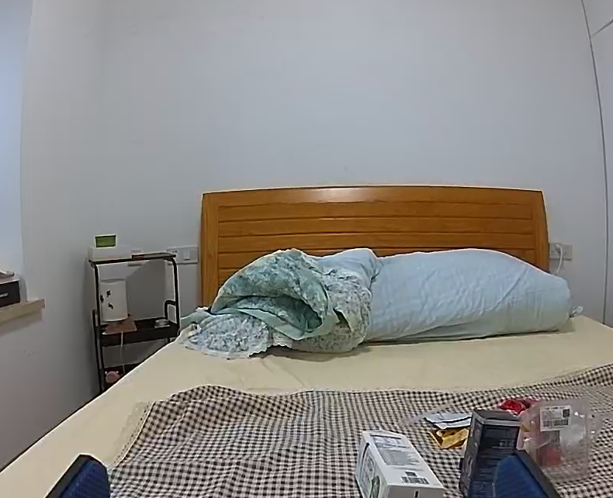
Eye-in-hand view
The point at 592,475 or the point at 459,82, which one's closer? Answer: The point at 592,475
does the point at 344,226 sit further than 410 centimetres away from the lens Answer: No
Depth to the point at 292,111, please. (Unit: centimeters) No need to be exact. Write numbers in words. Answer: Two hundred thirty-six centimetres
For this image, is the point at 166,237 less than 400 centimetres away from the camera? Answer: Yes
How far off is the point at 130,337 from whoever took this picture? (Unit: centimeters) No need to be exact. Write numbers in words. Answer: Two hundred eight centimetres
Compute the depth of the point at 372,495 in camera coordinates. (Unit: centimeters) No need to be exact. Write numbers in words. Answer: Fifty-three centimetres
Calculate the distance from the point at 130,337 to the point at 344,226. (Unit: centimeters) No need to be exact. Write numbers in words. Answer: One hundred thirteen centimetres
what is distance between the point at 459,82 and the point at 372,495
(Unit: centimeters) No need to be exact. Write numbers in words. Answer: Two hundred twenty-eight centimetres
